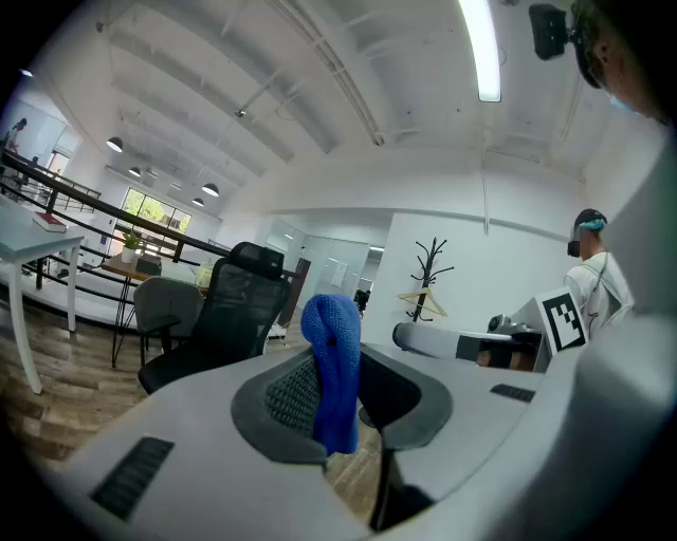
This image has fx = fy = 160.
Question: How far away from the viewer does the point at [472, 294] sit?
Answer: around 1.191 m

Question: I need the depth offset of the point at [405, 237] relative to the point at [471, 312], please.
Answer: around 0.528 m

Question: Estimate the camera's range to the point at [354, 356].
Answer: around 0.084 m

Question: need distance the point at [342, 266] to the point at [472, 294]
Answer: around 3.341 m

